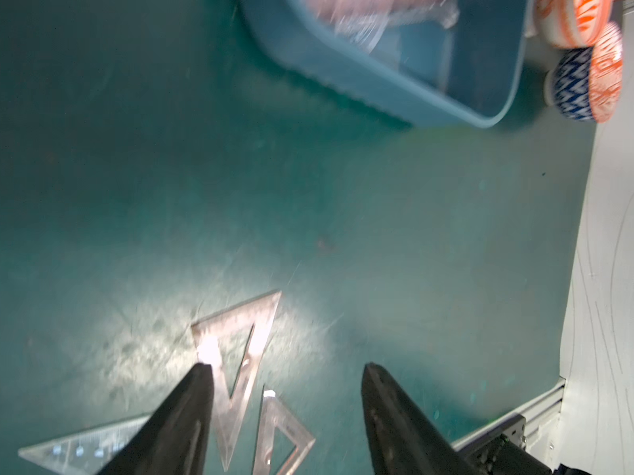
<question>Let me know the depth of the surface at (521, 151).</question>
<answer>about 16.2 inches</answer>
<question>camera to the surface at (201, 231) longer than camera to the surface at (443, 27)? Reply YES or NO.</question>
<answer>NO</answer>
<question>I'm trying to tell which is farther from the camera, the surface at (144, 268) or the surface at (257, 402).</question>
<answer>the surface at (257, 402)</answer>
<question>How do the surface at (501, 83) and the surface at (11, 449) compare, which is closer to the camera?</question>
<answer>the surface at (11, 449)</answer>
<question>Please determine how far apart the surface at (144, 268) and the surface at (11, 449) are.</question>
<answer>about 4.4 inches</answer>
